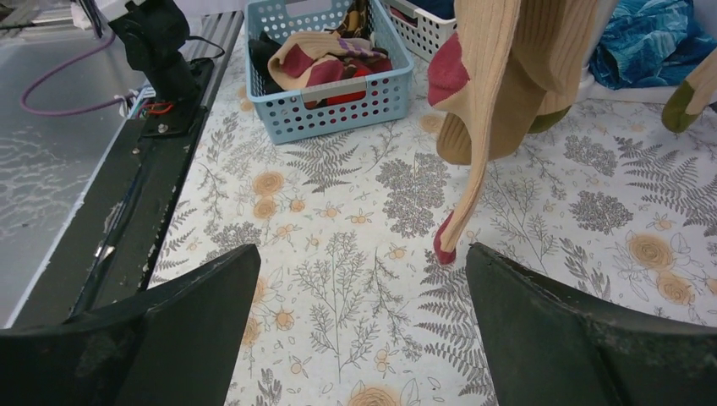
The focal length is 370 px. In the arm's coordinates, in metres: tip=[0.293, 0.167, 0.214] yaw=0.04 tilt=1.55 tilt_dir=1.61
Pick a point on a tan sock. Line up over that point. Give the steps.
Tan sock: pixel (688, 101)
Going straight down, the gripper lands at: (383, 380)
Error right in the picture ≈ 0.329 m
Error up in the picture ≈ 0.241 m
Picture right, in the arm's axes = (cos(yaw), sin(yaw)) = (cos(0.04), sin(0.04)) = (0.999, 0.040)
Picture up, in the arm's axes = (-sin(yaw), cos(yaw)) = (-0.040, 0.999)
Move = error right * picture right + error up * picture up = 0.329 * (0.999, 0.040) + 0.241 * (-0.040, 0.999) = (0.319, 0.254) m
Target = tip + move = (0.293, 0.167) + (0.319, 0.254) = (0.612, 0.421) m
Distance to move = sqrt(0.319^2 + 0.254^2) = 0.408 m
Lined up to begin with (within 0.02 m)? 0.408 >= 0.02, so no
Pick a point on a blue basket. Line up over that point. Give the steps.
Blue basket: pixel (294, 123)
Going straight down, the gripper lands at: (383, 380)
Error right in the picture ≈ -0.104 m
Error up in the picture ≈ 0.305 m
Picture right, in the arm's axes = (cos(yaw), sin(yaw)) = (cos(0.04), sin(0.04)) = (0.999, 0.040)
Picture up, in the arm's axes = (-sin(yaw), cos(yaw)) = (-0.040, 0.999)
Move = error right * picture right + error up * picture up = -0.104 * (0.999, 0.040) + 0.305 * (-0.040, 0.999) = (-0.116, 0.301) m
Target = tip + move = (0.293, 0.167) + (-0.116, 0.301) = (0.177, 0.468) m
Distance to move = sqrt((-0.116)^2 + 0.301^2) = 0.323 m
Lined up to begin with (within 0.02 m)? 0.323 >= 0.02, so no
